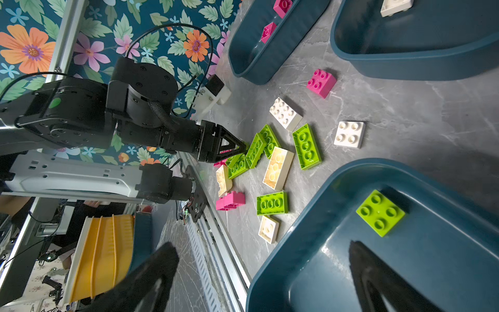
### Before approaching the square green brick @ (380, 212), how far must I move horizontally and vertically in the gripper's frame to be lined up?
You'd move 12.1cm right and 4.2cm down.

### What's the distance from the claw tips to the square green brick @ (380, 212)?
14.3cm, roughly.

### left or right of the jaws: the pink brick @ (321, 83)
Should be right.

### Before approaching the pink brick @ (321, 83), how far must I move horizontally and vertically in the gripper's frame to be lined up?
You'd move 9.8cm right and 5.2cm up.

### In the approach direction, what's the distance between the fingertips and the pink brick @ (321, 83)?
Something like 22.1cm.

